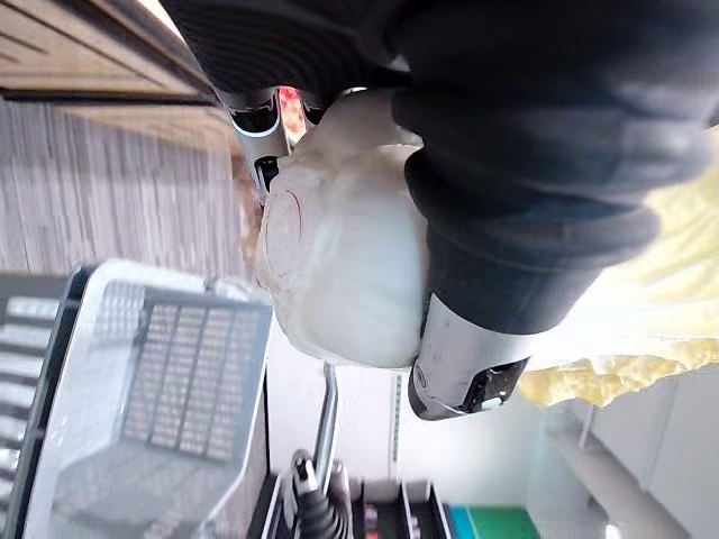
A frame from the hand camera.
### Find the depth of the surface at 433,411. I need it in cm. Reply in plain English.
9.5 centimeters from the camera.

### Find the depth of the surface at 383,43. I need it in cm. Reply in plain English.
6.1 centimeters from the camera.

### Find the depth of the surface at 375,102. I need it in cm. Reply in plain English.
8.8 centimeters from the camera.

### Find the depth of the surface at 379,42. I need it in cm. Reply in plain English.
6.1 centimeters from the camera.

